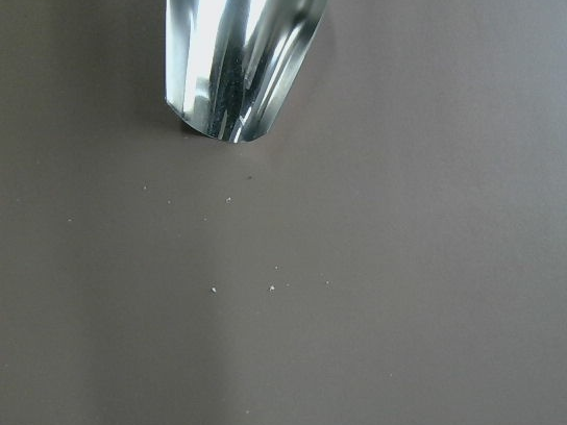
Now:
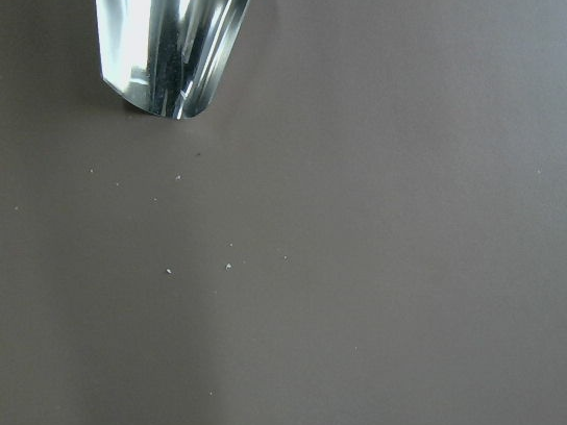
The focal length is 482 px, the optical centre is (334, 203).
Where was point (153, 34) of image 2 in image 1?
[217, 60]
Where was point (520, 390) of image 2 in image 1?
[549, 424]
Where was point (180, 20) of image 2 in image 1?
[244, 46]
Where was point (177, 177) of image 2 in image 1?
[228, 198]
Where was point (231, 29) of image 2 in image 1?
[294, 59]
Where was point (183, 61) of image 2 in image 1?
[246, 87]
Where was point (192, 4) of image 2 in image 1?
[257, 32]
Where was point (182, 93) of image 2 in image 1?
[241, 117]
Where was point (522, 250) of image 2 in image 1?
[558, 288]
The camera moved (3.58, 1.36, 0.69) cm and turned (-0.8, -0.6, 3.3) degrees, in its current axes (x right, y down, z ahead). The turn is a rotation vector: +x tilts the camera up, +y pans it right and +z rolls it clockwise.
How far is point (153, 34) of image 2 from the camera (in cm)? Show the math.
Match in image 1: (217, 60)
Lens distortion: small
With the camera's turn undone = (217, 60) rotated by (0.8, 0.6, -3.3) degrees = (214, 60)
Disparity in x = 214 − 153 = 61 px
Pixels from centre = 214 − 334 = -120 px
Depth = (focal length × move right − pixels from centre × move ahead) ÷ disparity = (482 × 3.58 − (-120) × 0.69) ÷ 61 = (1725.56 − (-82.8)) ÷ 61 = 1808.36 ÷ 61 = 29.6 cm
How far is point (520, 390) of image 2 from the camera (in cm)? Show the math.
Match in image 1: (549, 424)
Lens distortion: small
With the camera's turn undone = (549, 424) rotated by (0.8, 0.6, -3.3) degrees = (566, 404)
Disparity in x = 566 − 520 = 46 px
Pixels from centre = 566 − 334 = 232 px
Depth = (focal length × move right − pixels from centre × move ahead) ÷ disparity = (482 × 3.58 − 232 × 0.69) ÷ 46 = (1725.56 − 160.08) ÷ 46 = 1565.48 ÷ 46 = 34.0 cm
